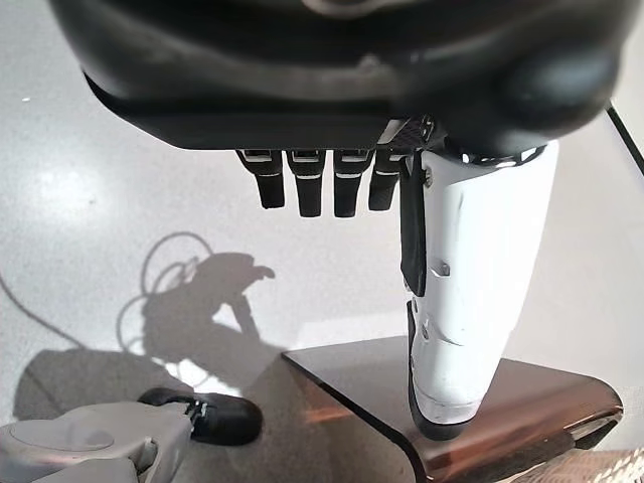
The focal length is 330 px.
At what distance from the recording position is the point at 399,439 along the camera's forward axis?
244mm

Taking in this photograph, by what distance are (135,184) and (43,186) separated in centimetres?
11.9

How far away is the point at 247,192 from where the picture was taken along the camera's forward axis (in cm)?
61.1

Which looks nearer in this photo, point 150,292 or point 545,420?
point 545,420

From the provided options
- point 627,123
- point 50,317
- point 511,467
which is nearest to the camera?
point 511,467

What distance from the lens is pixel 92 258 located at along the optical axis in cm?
48.3

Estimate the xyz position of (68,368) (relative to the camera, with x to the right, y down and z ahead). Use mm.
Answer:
(-352, 176, 437)

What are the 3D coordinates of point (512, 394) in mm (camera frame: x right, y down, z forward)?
(180, 156, 324)

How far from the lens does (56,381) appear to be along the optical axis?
0.429 metres

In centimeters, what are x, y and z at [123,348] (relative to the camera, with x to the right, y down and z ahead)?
(-29.9, 16.0, 46.9)

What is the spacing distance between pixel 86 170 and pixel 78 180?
0.020 metres

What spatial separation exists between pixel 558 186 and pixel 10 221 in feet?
4.421

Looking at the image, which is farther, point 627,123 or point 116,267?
point 627,123

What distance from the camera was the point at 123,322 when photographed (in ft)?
1.568

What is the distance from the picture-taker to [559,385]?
34.7 centimetres

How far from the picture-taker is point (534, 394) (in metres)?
0.326

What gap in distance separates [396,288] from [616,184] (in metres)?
1.129

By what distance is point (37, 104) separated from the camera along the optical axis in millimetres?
511

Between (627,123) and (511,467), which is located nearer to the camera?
(511,467)

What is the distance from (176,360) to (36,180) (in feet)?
1.112

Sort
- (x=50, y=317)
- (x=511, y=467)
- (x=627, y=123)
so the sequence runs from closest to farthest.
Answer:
1. (x=511, y=467)
2. (x=50, y=317)
3. (x=627, y=123)

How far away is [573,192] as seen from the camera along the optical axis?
1.089m

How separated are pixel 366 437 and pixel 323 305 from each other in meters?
0.243
